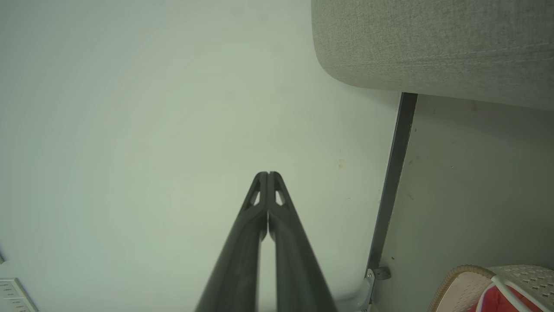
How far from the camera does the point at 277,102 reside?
0.545m

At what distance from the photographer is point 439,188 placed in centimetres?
55.8

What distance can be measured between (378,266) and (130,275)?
0.935 metres

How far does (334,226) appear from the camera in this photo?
0.755m

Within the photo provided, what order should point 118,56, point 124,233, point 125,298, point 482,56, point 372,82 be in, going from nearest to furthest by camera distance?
point 482,56, point 372,82, point 118,56, point 124,233, point 125,298

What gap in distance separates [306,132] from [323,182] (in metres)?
0.173

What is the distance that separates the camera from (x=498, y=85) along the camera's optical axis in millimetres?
144

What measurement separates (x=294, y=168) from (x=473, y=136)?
42.9 cm

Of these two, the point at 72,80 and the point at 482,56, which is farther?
the point at 72,80

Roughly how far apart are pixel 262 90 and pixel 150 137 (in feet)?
1.014

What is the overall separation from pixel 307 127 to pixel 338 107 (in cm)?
9.6

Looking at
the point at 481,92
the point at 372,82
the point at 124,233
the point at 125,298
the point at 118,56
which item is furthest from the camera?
the point at 125,298

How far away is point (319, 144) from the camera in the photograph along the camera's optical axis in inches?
24.08

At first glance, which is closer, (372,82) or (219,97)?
(372,82)

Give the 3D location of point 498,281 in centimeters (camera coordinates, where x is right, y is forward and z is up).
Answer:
(31.2, 28.3, -15.6)

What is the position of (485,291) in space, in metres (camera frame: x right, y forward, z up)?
(0.392, 0.380, -0.228)

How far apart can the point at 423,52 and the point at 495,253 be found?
1.627ft

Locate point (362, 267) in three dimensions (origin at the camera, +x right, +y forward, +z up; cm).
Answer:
(35.1, 87.1, -39.4)

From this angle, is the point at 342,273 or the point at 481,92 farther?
the point at 342,273

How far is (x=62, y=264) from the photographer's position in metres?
0.651

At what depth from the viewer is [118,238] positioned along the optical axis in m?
0.643

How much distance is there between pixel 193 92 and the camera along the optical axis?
0.508m

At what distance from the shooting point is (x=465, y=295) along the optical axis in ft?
1.299
